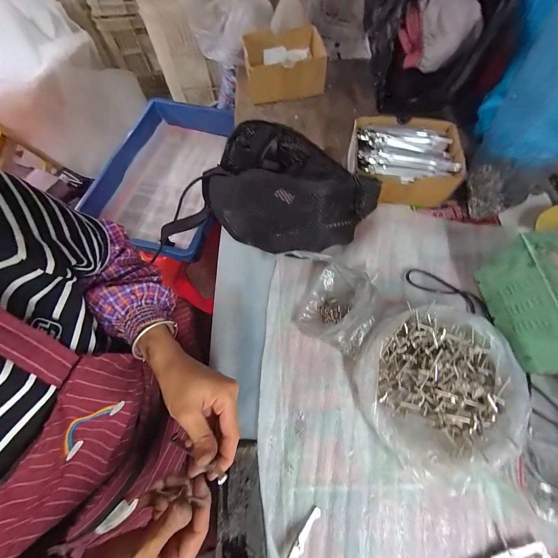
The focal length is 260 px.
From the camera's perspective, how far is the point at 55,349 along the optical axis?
0.21 meters

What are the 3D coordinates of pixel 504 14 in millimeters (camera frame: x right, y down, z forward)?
(349, -410, 400)

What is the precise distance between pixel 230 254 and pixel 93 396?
0.782 feet

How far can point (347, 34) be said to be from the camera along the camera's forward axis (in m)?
0.71

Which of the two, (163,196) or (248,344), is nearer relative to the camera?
(248,344)

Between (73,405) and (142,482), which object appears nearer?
(73,405)

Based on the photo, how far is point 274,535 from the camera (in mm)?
273

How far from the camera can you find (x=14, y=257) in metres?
0.18

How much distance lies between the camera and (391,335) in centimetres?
32.9

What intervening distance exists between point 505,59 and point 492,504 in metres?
0.62

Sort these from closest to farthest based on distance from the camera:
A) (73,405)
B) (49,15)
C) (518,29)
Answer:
(73,405) < (518,29) < (49,15)

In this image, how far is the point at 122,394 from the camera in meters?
0.28

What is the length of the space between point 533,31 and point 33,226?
0.68 meters

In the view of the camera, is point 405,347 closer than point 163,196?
Yes

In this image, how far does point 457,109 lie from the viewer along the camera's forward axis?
1.543 ft

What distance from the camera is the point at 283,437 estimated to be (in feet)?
1.04

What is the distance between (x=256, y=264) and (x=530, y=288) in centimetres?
34.4

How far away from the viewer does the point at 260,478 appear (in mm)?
290

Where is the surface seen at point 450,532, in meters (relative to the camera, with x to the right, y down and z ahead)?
(0.183, 0.272, 0.276)

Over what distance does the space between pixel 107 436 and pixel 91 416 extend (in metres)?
0.04

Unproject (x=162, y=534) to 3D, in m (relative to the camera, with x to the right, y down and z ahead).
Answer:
(-0.101, 0.221, 0.223)

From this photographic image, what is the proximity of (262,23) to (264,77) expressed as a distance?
20.7cm

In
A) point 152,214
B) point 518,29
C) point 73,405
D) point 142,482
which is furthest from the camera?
point 152,214
